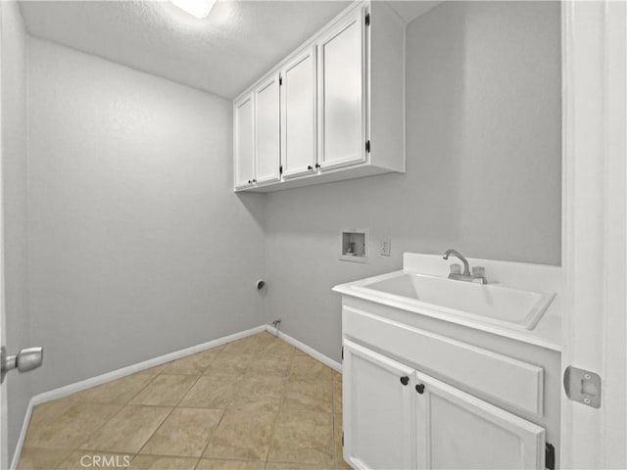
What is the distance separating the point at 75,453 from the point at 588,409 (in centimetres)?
213

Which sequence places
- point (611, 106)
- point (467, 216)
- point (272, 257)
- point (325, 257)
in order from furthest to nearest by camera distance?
point (272, 257) > point (325, 257) > point (467, 216) > point (611, 106)

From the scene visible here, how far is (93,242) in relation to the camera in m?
2.01

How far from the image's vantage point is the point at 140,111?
218cm

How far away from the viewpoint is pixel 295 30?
5.82 ft

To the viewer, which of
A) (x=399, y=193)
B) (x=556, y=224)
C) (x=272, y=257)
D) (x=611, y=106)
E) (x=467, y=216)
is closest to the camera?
(x=611, y=106)

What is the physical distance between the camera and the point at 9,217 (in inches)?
49.5

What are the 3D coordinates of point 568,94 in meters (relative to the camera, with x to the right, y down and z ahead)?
(0.39, -0.21, 0.42)

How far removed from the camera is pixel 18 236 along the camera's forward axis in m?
1.45

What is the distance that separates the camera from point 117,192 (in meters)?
2.10

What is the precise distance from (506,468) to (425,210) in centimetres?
119

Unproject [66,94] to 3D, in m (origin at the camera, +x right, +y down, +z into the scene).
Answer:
(-1.70, -0.97, 1.88)

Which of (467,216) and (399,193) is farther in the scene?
(399,193)

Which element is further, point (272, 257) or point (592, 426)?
point (272, 257)

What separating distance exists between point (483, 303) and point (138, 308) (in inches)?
95.4

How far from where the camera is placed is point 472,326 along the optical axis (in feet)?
2.84

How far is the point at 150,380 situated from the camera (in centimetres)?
209

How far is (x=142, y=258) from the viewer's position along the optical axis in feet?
7.31

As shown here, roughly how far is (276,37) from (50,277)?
2218mm

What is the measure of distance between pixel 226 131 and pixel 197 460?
8.29ft

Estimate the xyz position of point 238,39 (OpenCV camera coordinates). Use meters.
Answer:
(-0.51, -1.33, 1.85)

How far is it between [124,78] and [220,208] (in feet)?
4.02
